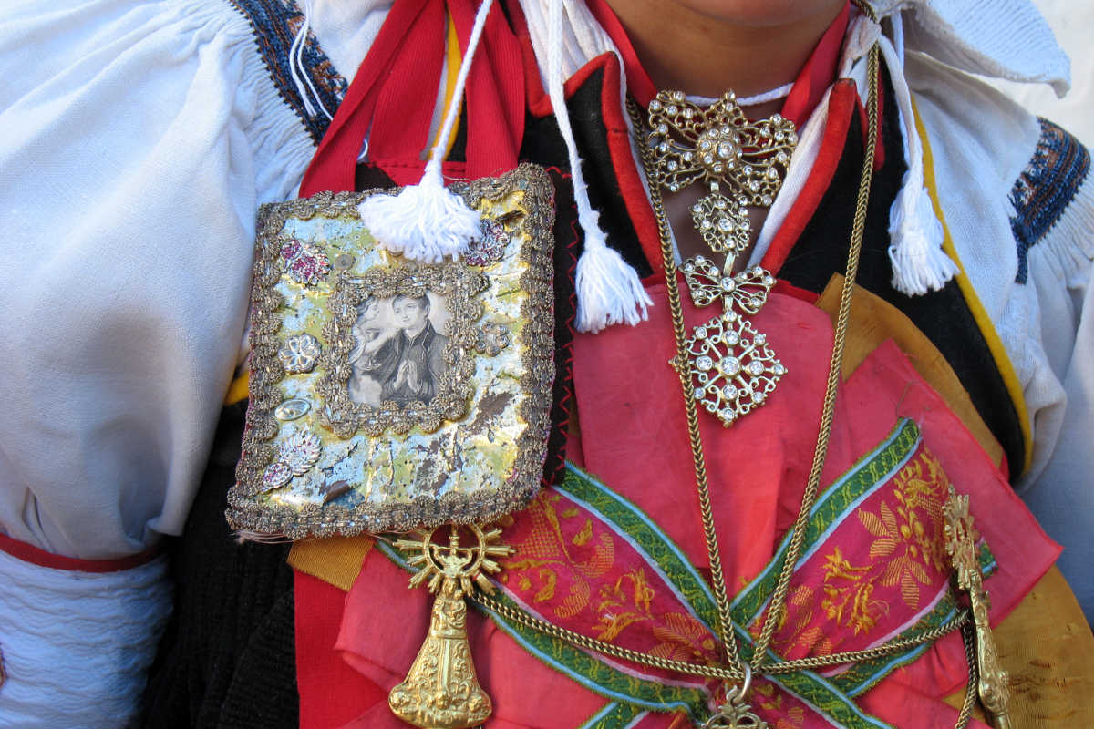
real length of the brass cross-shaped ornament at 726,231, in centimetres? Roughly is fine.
14
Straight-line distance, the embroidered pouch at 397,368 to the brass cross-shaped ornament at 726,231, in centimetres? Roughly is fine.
17
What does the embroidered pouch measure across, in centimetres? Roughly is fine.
14
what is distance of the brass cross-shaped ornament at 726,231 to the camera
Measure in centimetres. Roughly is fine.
67
